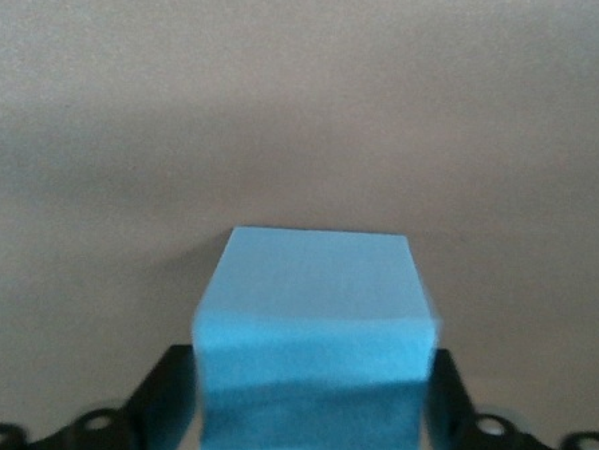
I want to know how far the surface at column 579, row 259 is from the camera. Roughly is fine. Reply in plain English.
About 0.17 meters from the camera.
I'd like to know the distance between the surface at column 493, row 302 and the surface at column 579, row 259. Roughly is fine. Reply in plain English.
I'd say 0.03 meters.
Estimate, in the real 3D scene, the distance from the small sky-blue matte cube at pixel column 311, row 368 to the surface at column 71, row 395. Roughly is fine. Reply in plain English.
I'd say 0.11 meters.
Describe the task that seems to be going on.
The gripper seems to be grasping or holding a blue block.
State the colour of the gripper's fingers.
Black
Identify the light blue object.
A cube-shaped block
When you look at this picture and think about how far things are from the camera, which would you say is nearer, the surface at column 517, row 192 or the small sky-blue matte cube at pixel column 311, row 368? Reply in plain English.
Looks like the small sky-blue matte cube at pixel column 311, row 368.
